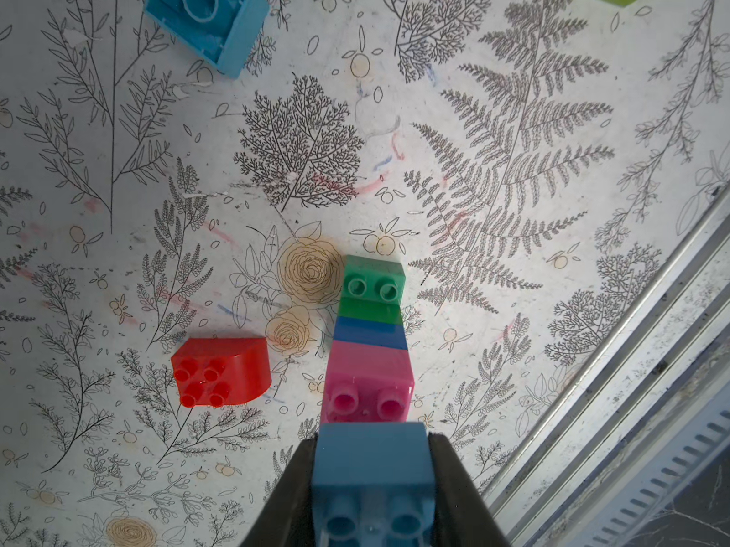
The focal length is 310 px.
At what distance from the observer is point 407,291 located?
0.179m

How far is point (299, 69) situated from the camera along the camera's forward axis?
143 mm

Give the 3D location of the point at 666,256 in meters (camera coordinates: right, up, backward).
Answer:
(0.171, 0.009, -0.172)

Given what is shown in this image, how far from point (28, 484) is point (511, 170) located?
385 mm

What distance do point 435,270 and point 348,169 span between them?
71mm

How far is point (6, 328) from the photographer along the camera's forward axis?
18.8 cm

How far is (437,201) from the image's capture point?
0.534 feet

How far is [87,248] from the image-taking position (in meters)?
0.171

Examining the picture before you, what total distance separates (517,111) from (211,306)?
0.191 metres

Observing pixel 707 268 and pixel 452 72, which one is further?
pixel 707 268

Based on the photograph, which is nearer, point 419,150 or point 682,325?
point 419,150

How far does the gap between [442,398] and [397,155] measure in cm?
14.7

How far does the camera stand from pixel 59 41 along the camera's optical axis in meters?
0.140

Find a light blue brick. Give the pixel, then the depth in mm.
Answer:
(374,454), 81 mm

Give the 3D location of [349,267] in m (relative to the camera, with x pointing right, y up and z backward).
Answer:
(-0.007, 0.003, -0.157)

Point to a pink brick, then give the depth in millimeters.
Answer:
(369, 383), 106 millimeters

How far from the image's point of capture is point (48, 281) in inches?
7.01

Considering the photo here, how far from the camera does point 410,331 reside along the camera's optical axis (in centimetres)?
18.8

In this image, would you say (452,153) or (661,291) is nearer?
(452,153)

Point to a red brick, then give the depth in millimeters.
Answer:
(220, 374), 171 millimeters
